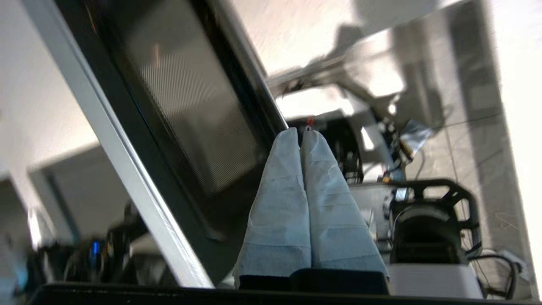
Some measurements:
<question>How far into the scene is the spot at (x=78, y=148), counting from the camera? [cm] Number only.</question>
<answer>68.8</answer>
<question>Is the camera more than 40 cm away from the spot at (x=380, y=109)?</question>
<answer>yes</answer>
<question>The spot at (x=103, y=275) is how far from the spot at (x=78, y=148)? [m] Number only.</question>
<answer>0.324</answer>
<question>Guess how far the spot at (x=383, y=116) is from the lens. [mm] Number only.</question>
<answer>958</answer>
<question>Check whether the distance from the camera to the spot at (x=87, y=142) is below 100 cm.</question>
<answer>yes</answer>
